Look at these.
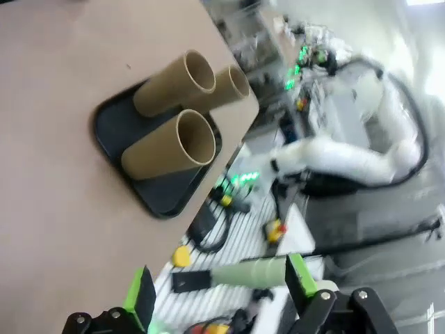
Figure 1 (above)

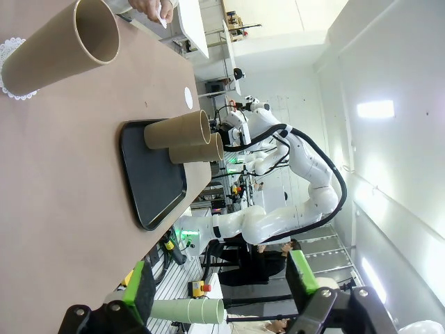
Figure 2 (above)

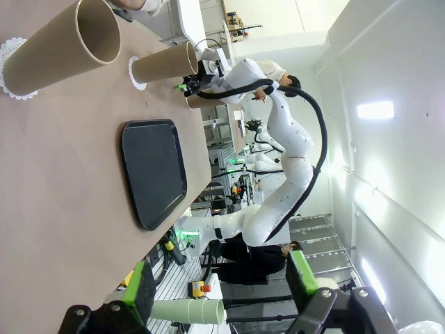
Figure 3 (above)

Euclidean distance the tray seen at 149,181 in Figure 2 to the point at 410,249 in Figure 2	297.6 centimetres.
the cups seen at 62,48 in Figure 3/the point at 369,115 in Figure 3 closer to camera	The cups seen at 62,48 in Figure 3.
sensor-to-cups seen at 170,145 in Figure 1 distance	34.5 centimetres.
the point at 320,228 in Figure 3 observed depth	520.3 centimetres.
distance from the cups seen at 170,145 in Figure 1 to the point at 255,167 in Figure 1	66.8 centimetres.
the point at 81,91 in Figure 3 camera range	39.7 centimetres.
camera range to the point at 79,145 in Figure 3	38.5 centimetres.
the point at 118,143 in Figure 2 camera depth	50.6 centimetres.
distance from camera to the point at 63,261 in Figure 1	29.9 centimetres.
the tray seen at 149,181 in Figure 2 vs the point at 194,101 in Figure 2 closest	The tray seen at 149,181 in Figure 2.
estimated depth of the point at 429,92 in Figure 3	168.6 centimetres.
